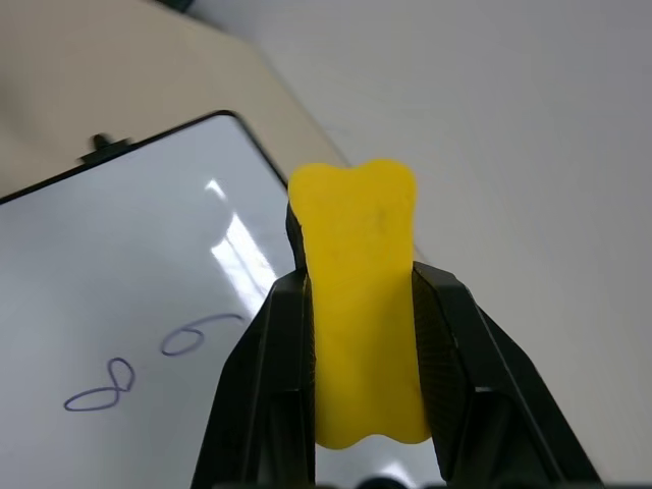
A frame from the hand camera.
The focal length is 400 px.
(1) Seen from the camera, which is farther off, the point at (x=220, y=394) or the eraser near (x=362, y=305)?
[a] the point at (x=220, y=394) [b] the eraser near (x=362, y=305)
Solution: b
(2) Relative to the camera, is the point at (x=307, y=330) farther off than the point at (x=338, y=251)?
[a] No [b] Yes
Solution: a
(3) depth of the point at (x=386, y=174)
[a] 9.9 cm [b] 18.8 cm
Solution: a
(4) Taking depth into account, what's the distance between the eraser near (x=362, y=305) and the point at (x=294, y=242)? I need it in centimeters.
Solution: 2.7 cm.
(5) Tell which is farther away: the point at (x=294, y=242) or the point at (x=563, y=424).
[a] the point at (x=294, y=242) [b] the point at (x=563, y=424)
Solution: a
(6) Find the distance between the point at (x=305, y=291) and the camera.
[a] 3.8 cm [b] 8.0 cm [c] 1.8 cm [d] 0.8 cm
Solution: b
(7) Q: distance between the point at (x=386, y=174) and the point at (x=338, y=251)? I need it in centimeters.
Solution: 2.3 cm.
